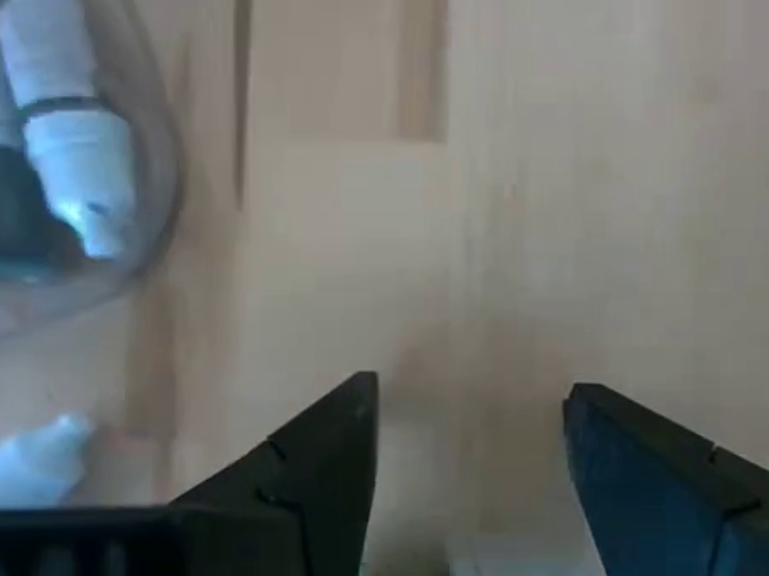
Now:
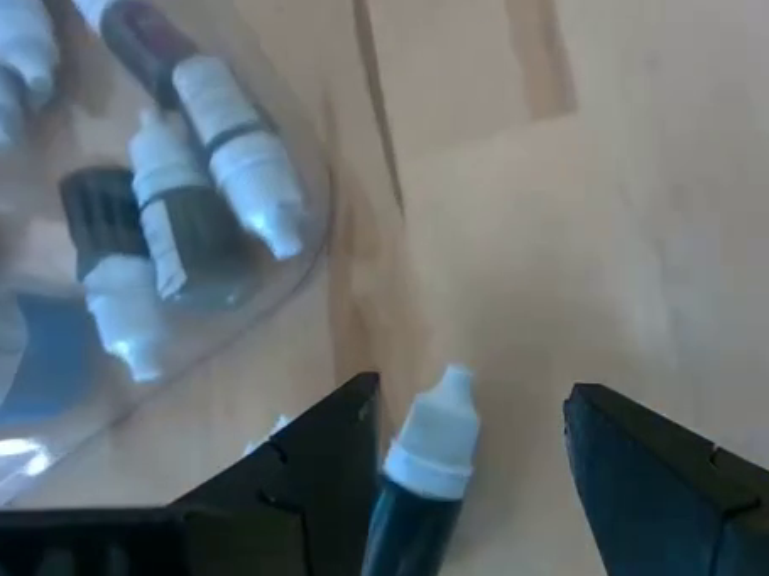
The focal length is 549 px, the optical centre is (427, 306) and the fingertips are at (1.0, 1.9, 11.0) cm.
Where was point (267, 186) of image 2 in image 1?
[92, 175]
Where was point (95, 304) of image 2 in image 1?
out of view
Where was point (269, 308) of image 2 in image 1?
[69, 308]
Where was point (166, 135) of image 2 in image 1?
out of view
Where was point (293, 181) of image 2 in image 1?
[127, 177]
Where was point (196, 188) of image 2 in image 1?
[4, 148]
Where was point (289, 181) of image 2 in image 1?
[123, 176]
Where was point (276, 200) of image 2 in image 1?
[100, 194]
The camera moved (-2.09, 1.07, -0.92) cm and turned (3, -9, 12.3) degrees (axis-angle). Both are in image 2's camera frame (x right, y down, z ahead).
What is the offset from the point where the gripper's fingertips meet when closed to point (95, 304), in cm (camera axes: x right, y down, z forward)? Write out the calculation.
Match in image 1: out of view, so can't triangulate
Depth by eye ≈ 12.8 cm
Right of the camera = (x - centre x) · depth / focal length = (95 - 427) · 12.8 / 549 = -7.7 cm
Down from the camera = (y - centre y) · depth / focal length = (304 - 306) · 12.8 / 549 = 0.0 cm
Offset = (right, down, depth) - fingertips = (-7.7, 0.0, 12.8) - (1.0, 1.9, 11.0) = (-8.7, -1.9, 1.8) cm
If I closed now, would that point be between the fingertips? no
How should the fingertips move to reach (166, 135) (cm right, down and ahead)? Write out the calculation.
Match in image 1: out of view, so can't triangulate
Depth by eye ≈ 13.1 cm
Right of the camera = (x - centre x) · depth / focal length = (166 - 427) · 13.1 / 549 = -6.2 cm
Down from the camera = (y - centre y) · depth / focal length = (135 - 306) · 13.1 / 549 = -4.1 cm
Offset = (right, down, depth) - fingertips = (-6.2, -4.1, 13.1) - (1.0, 1.9, 11.0) = (-7.2, -6.0, 2.1) cm
If I closed now, would that point be between the fingertips? no
